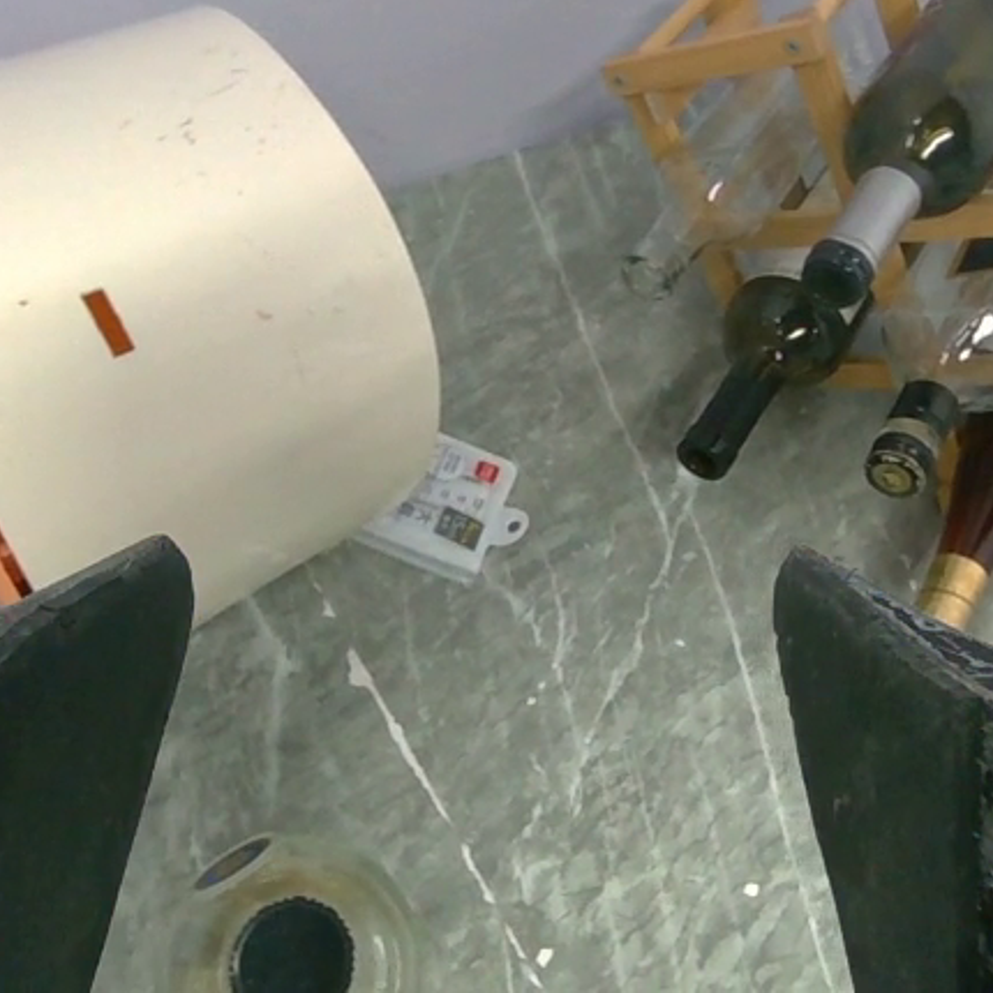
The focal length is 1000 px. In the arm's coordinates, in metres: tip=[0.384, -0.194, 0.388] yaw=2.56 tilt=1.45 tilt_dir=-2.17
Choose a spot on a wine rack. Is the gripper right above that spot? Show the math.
Wine rack: at (714, 45)
Spot straight below the gripper: (347, 898)
Gap right in the image ≈ 0.132 m
Gap up in the image ≈ 0.368 m
Image right, in the arm's axes = (cos(yaw), sin(yaw)) = (cos(2.56), sin(2.56)) = (-0.836, 0.549)
Image up, in the arm's axes = (-sin(yaw), cos(yaw)) = (-0.549, -0.836)
Move = gap right × image right + gap up × image up = 0.132 × (-0.836, 0.549) + 0.368 × (-0.549, -0.836) = (-0.312, -0.235) m
Target = tip + move = (0.384, -0.194) + (-0.312, -0.235) = (0.072, -0.429) m
Length of the move = √((-0.312)² + (-0.235)²) = 0.391 m
Lined up (within 0.02 m)? 0.391 ≥ 0.02, so no
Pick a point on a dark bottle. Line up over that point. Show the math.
Dark bottle: at (952, 91)
Spot straight below the gripper: (347, 898)
Gap right in the image ≈ 0.223 m
Gap up in the image ≈ 0.308 m
Image right, in the arm's axes = (cos(yaw), sin(yaw)) = (cos(2.56), sin(2.56)) = (-0.836, 0.549)
Image up, in the arm's axes = (-sin(yaw), cos(yaw)) = (-0.549, -0.836)
Move = gap right × image right + gap up × image up = 0.223 × (-0.836, 0.549) + 0.308 × (-0.549, -0.836) = (-0.356, -0.135) m
Target = tip + move = (0.384, -0.194) + (-0.356, -0.135) = (0.028, -0.329) m
Length of the move = √((-0.356)² + (-0.135)²) = 0.381 m
Lined up to begin with (within 0.02 m)? 0.381 ≥ 0.02, so no
